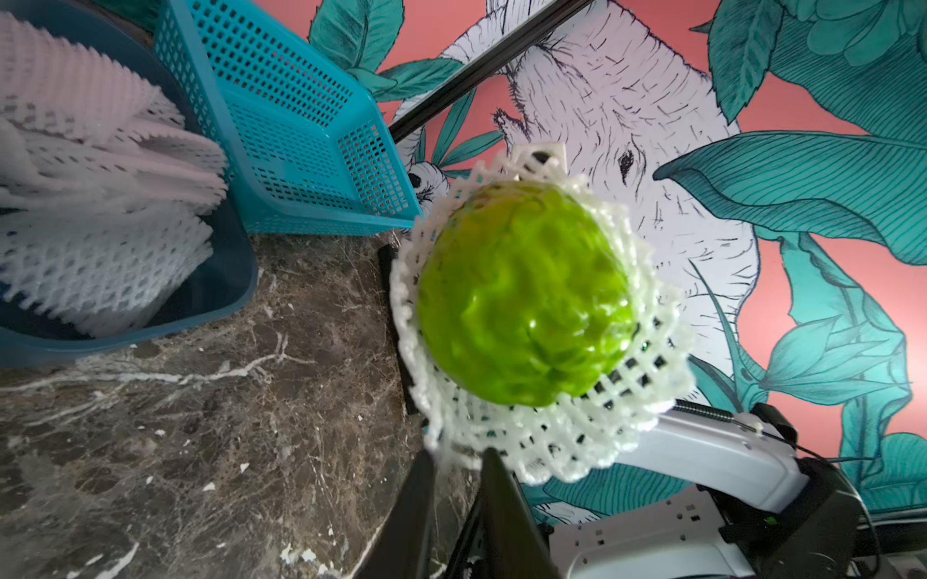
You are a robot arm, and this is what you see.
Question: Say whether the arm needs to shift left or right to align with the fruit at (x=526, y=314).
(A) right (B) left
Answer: A

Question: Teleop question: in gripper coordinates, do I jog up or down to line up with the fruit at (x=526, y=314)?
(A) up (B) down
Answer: A

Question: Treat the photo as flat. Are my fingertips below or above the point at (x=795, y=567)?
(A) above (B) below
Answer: A

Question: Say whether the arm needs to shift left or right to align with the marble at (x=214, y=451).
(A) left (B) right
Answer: A

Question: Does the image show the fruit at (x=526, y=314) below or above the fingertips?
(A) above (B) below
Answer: A

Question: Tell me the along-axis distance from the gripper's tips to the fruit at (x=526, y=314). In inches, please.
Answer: 0.5 in.

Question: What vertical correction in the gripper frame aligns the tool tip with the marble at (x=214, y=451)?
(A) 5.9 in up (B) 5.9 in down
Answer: B

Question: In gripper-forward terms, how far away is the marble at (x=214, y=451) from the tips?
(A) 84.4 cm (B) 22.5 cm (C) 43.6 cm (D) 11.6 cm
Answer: D

